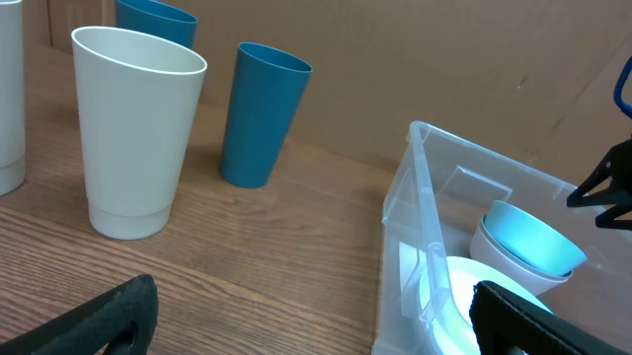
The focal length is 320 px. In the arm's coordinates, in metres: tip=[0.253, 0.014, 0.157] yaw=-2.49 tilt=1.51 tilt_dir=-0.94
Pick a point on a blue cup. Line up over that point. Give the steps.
Blue cup: at (273, 73)
Going straight down, the gripper lands: below the image
Error right in the image ≈ -0.046 m
Error up in the image ≈ 0.281 m
Image right, in the arm's axes = (cos(yaw), sin(yaw)) = (cos(-2.49), sin(-2.49)) = (-0.795, -0.606)
Image up, in the arm's axes = (-sin(yaw), cos(yaw)) = (0.606, -0.795)
Move = error right × image right + error up × image up = -0.046 × (-0.795, -0.606) + 0.281 × (0.606, -0.795) = (0.207, -0.196) m
Target = tip + move = (0.253, 0.014) + (0.207, -0.196) = (0.460, -0.182) m
Distance to move = √(0.207² + (-0.196)²) = 0.285 m
Lined up already (within 0.02 m)? 0.285 ≥ 0.02, so no
